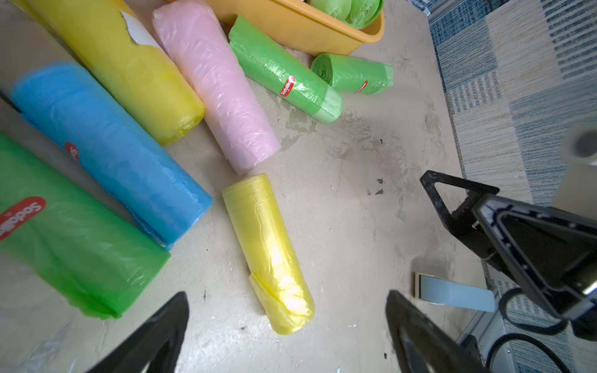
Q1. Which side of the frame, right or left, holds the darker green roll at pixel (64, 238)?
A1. Left

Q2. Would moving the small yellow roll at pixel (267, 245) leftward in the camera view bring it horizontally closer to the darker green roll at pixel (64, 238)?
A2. Yes

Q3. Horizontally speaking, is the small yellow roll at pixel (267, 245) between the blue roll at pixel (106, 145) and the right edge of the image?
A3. Yes

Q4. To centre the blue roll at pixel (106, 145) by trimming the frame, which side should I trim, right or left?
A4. Right

